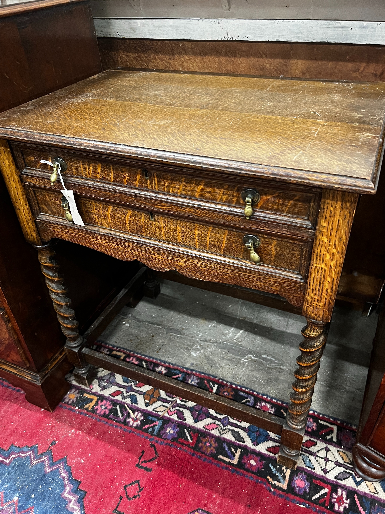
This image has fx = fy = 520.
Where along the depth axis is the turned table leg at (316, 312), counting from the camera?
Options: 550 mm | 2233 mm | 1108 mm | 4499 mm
1108 mm
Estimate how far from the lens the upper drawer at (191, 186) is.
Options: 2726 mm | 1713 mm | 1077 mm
1077 mm
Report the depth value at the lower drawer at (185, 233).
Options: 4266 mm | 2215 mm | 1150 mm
1150 mm
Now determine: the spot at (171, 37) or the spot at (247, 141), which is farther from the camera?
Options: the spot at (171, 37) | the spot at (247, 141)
the spot at (171, 37)
